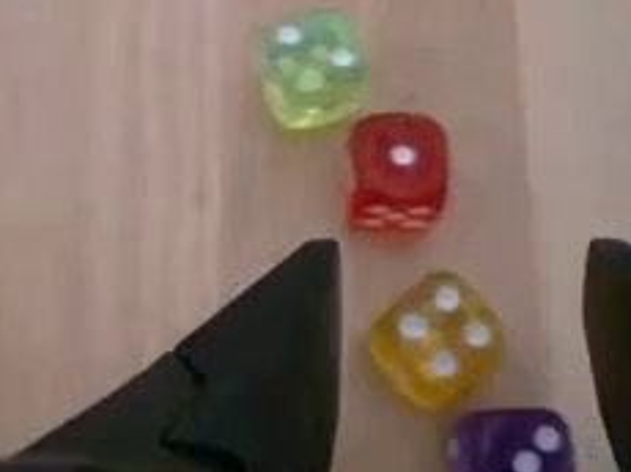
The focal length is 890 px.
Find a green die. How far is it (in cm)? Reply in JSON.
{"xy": [311, 48], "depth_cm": 13.0}
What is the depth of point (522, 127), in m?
0.145
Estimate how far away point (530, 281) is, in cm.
13.5
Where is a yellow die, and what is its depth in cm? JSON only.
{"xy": [434, 341], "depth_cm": 11.7}
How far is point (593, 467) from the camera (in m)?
0.125
